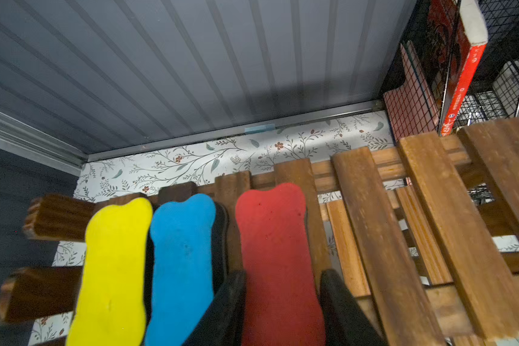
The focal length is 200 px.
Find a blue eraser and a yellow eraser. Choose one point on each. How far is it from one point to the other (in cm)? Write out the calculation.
Blue eraser: pixel (183, 259), depth ≈ 10.2 cm
Yellow eraser: pixel (113, 265), depth ≈ 10.6 cm
Offset across the image ≈ 3.8 cm
Depth offset = 10.6 − 10.2 = 0.4 cm
Straight-line distance = √(offset across the image² + depth offset²) = √(3.8² + 0.4²) = 3.8 cm
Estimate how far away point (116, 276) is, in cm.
10.4
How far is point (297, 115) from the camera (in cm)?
47.6
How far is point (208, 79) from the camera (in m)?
0.381
